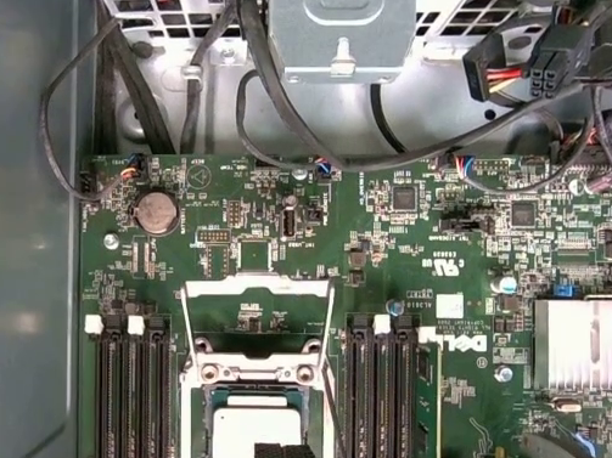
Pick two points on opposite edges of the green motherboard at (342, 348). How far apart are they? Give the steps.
Real size ≈ 23.6 cm
Edges: (81, 346), (575, 351)
Size in pixels = √((575 - 81)² + (351 - 346)²) = 494 px
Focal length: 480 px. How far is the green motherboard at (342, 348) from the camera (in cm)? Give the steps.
Distance = focal length × real size / size in pixels = 480 × 23.6 / 494 = 22.9 cm
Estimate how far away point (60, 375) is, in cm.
22.8
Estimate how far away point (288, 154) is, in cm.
24.1
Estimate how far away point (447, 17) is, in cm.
22.5
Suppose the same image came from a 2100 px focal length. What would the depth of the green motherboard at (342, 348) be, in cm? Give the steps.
Distance = focal length × real size / size in pixels = 2100 × 23.6 / 494 = 100.3 cm
